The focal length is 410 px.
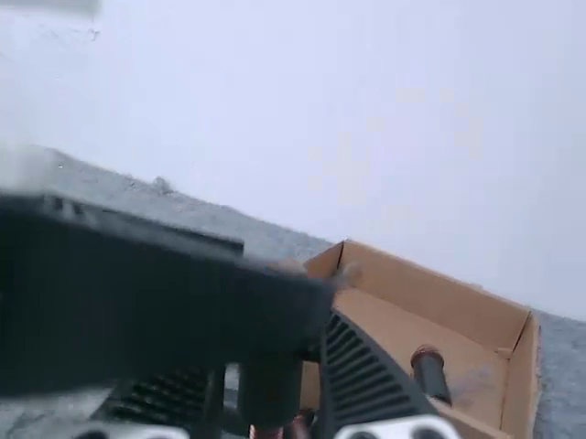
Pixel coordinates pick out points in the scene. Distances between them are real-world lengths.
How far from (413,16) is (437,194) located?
0.581 ft

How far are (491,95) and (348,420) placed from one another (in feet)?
1.277

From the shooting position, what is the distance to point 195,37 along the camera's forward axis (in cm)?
49.8

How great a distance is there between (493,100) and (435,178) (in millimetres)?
91

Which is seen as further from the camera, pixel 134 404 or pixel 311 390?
pixel 311 390

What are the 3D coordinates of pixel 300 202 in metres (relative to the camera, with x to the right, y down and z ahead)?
(-0.002, -0.021, 0.495)

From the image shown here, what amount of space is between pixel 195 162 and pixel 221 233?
13.7 centimetres

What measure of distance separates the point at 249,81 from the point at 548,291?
39.2 centimetres

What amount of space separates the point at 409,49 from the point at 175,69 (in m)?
0.288

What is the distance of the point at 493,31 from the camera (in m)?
0.379

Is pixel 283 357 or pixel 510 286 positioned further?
pixel 510 286

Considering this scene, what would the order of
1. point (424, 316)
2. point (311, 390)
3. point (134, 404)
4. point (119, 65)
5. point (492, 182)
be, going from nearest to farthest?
point (134, 404), point (311, 390), point (424, 316), point (492, 182), point (119, 65)

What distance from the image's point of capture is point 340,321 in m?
0.111

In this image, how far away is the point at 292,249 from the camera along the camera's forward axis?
0.445m

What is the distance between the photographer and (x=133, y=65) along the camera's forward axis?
0.542 meters

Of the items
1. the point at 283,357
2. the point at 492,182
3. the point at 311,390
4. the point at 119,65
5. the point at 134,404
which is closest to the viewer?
the point at 134,404

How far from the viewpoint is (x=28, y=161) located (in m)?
0.578

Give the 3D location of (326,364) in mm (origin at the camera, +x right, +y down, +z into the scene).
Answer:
(6, 33, 94)

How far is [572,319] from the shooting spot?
0.408m

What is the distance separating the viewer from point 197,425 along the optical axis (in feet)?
0.249

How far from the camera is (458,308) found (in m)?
0.333

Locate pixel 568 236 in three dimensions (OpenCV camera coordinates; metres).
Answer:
(0.253, 0.016, 0.395)
